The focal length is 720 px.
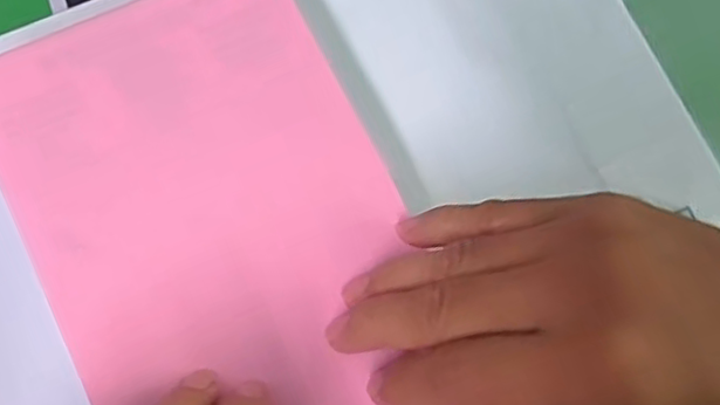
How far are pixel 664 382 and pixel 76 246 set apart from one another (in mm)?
190

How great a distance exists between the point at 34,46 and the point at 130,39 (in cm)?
4.0

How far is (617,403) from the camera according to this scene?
0.188m

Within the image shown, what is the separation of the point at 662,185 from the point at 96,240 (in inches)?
10.27

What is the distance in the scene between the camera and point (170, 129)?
0.904ft

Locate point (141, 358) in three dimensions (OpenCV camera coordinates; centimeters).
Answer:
(-7.8, 5.6, 24.5)

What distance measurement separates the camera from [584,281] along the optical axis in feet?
0.656

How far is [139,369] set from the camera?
0.800 feet

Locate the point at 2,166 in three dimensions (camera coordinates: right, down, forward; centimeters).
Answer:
(-13.5, -1.4, 25.7)

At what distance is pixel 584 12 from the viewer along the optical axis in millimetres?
390

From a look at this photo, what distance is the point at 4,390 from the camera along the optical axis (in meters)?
0.281

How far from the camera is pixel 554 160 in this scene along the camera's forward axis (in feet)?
1.192

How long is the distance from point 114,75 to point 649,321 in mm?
205

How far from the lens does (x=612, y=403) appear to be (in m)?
0.188

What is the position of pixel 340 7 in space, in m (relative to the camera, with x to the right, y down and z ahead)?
(-0.013, -0.095, 0.370)

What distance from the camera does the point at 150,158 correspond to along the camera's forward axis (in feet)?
0.887
